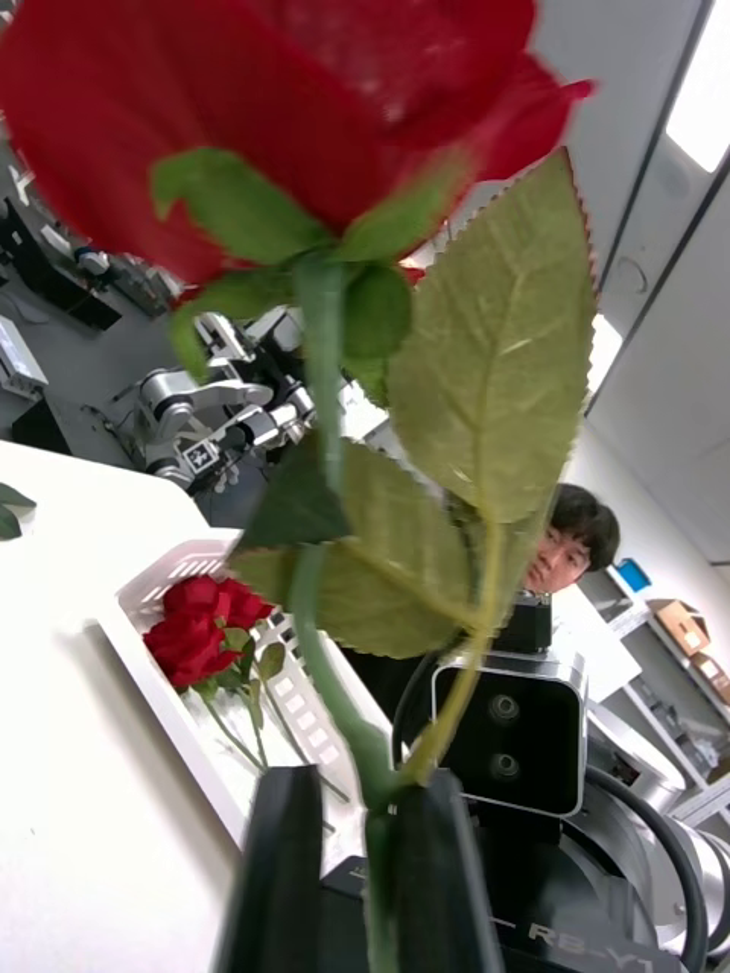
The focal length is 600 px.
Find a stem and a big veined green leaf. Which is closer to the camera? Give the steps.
Stem: at (209, 707), depth ≈ 61.1 cm
Big veined green leaf: at (490, 380), depth ≈ 11.6 cm
Compare the depths: 11.6 < 61.1
Answer: big veined green leaf
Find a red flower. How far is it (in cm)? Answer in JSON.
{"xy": [338, 110], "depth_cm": 8.3}
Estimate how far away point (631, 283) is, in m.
3.67
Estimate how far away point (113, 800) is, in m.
0.44
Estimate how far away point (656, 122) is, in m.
2.61
